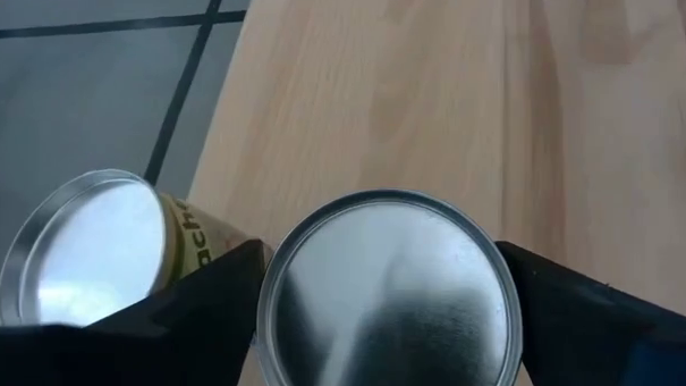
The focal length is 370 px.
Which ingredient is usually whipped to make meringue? Egg whites, with sugar.
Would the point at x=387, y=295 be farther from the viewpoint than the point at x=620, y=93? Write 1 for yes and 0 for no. 0
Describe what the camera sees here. Two round metal can ends face the camera above a light wooden surface, one at the bottom centre between dark gripper fingers and one at the left with part of a printed label showing. Grey tiles with dark grout lines are visible in the upper left.
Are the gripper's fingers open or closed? The gripper is partly open, with its fingers on either side of a can.
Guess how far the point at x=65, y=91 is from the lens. About 198.4 centimeters
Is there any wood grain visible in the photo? Yes, there is.
